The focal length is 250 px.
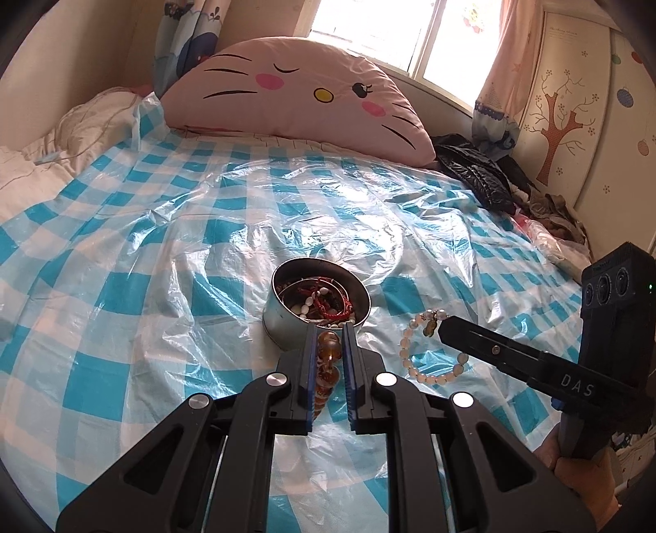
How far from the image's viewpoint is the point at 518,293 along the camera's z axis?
0.389m

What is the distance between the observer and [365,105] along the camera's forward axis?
0.783m

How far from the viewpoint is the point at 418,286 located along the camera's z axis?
12.91 inches

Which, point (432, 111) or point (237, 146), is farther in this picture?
point (432, 111)

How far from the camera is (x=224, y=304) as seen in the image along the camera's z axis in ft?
0.764

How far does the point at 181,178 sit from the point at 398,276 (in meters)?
0.459

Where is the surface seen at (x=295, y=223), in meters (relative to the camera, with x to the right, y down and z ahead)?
(-0.047, -0.069, 0.392)

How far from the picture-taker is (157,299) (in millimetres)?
207

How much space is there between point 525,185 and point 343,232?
1.285 m

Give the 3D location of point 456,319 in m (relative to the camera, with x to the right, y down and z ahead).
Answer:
(0.082, 0.033, 0.141)

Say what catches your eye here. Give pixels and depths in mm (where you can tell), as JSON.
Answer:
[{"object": "tin", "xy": [279, 316], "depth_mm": 208}, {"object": "cat pillow", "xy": [304, 90], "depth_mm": 713}, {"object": "amber bracelet", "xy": [327, 361]}]

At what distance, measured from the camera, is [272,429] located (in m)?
0.067

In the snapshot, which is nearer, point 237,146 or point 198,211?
point 198,211

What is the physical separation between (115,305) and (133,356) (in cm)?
6.5

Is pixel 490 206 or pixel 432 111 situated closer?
pixel 490 206

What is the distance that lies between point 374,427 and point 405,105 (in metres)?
1.120

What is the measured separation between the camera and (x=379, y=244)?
39.0 cm

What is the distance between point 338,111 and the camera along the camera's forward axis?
76.9cm
